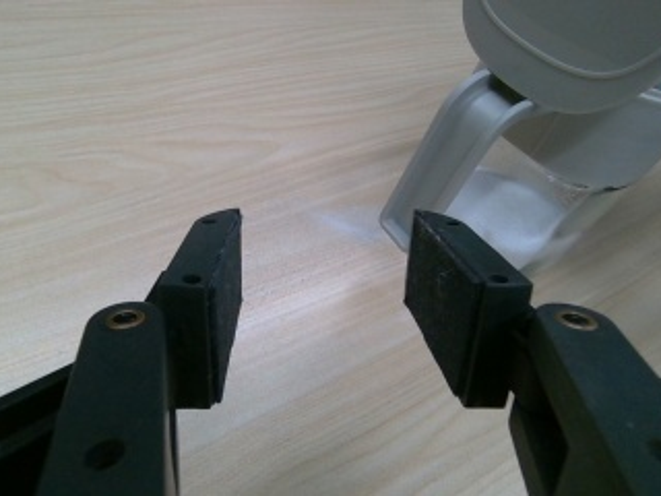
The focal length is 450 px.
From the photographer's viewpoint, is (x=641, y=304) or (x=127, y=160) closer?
(x=127, y=160)

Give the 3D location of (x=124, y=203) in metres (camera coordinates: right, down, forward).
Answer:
(-0.094, -0.020, 0.199)

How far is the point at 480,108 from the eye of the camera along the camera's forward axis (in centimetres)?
15.6

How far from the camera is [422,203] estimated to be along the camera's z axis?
7.03 inches

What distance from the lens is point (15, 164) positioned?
0.20 m

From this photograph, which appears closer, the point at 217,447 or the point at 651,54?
the point at 651,54

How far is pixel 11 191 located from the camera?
187mm

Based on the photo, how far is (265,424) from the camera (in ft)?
0.50

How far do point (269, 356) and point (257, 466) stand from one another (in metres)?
0.04

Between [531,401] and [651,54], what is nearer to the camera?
[531,401]

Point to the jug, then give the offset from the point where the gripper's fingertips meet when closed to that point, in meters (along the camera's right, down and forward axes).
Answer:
(519, 195), offset (0.076, -0.024, 0.080)

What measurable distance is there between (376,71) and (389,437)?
0.28m

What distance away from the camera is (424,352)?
0.19 m

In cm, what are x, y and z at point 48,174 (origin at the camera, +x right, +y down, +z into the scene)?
(-13.1, -3.4, 19.8)

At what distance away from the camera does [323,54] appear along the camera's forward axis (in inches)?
13.48

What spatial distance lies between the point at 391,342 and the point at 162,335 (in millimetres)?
133

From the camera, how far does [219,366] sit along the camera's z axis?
8.2cm

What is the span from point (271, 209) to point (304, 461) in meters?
0.12
